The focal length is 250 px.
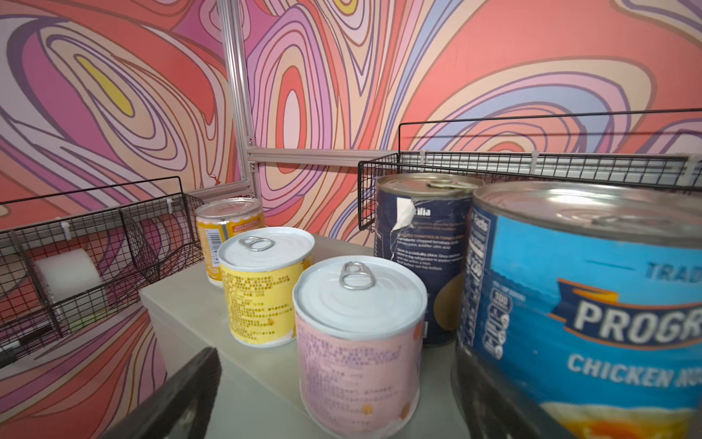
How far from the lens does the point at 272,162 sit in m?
0.667

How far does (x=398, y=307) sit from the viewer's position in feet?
0.404

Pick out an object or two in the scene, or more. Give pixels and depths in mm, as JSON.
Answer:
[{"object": "pink can", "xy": [359, 342], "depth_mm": 108}, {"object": "Progresso can", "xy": [593, 304], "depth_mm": 78}]

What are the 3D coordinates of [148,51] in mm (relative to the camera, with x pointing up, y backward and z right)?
(308, -484, -370)

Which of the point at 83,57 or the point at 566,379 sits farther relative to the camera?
the point at 83,57

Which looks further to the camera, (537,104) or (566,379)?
(537,104)

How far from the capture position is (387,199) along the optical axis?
6.37 inches

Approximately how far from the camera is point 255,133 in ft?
2.203

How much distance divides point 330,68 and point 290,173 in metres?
0.248

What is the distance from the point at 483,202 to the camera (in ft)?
0.353

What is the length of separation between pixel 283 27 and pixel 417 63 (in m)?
0.320

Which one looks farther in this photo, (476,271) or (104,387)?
(104,387)

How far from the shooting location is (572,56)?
0.324 m

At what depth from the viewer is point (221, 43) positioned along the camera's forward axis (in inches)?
23.57

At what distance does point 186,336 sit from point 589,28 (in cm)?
56.1

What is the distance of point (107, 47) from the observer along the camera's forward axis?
0.435m

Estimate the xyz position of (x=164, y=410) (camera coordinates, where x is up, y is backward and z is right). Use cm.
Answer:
(-4.8, -6.5, -4.6)

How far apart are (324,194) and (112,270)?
0.446 metres
